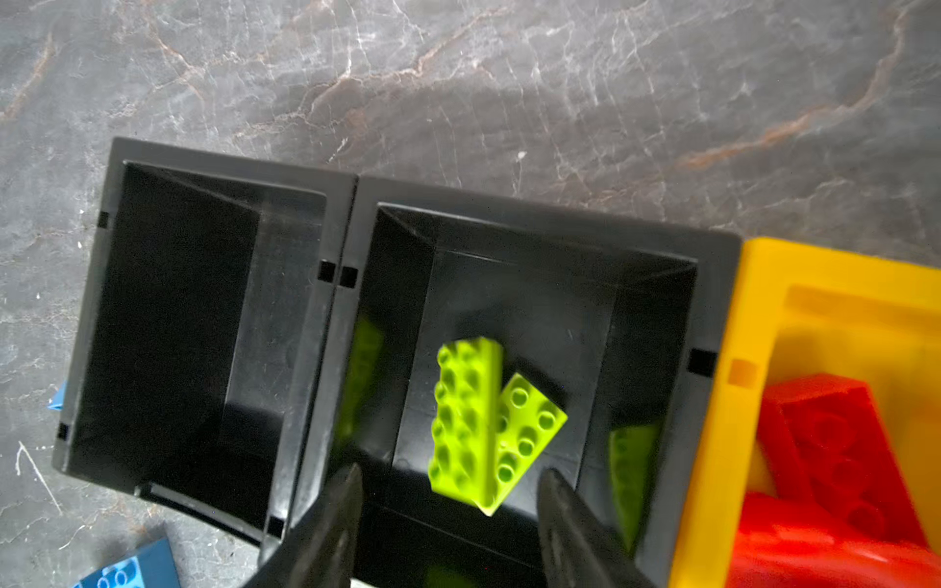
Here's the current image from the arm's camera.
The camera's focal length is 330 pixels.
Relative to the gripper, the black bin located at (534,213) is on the right.
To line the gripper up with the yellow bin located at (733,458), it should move 7.7cm right and 1.1cm up.
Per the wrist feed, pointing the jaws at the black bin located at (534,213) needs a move up.
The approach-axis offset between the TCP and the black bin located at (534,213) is 4.0cm.
